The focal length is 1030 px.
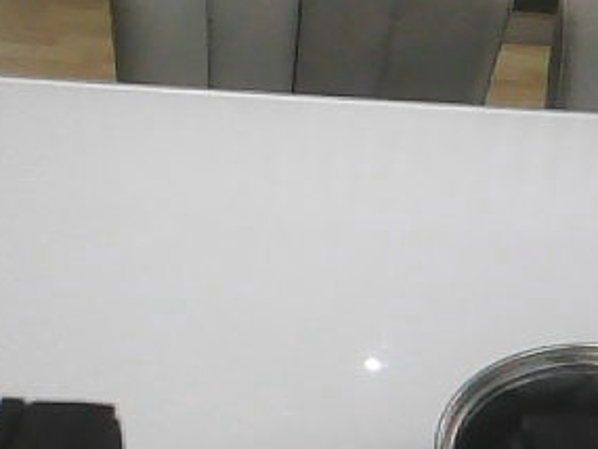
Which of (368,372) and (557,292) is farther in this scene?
(557,292)

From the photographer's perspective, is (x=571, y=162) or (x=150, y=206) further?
(x=571, y=162)

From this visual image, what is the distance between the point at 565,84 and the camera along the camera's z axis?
123.6cm

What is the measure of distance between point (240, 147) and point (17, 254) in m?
0.212

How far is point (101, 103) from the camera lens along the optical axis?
0.823m

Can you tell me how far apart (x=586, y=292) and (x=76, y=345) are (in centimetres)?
30.6

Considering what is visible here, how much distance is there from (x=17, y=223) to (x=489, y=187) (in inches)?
13.01

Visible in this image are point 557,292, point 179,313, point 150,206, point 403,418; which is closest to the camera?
point 403,418

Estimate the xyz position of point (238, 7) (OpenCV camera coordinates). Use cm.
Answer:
(-7.7, -27.5, 130.8)

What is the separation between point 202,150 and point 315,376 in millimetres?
278

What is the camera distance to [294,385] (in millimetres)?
527

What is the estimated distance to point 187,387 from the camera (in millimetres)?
520

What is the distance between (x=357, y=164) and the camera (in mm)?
765

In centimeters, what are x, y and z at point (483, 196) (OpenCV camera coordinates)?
(13.3, -2.0, 73.5)

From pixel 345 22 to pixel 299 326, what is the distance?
81.6cm

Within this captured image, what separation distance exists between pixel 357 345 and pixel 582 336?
133mm

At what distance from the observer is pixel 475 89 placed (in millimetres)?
1259

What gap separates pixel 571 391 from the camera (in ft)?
1.358

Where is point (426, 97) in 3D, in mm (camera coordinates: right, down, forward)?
(162, -161, 1300)

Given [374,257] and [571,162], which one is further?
[571,162]

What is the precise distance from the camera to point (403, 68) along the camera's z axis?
51.51 inches

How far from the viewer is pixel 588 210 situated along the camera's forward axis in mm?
724

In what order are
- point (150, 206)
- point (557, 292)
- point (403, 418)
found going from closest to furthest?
point (403, 418)
point (557, 292)
point (150, 206)
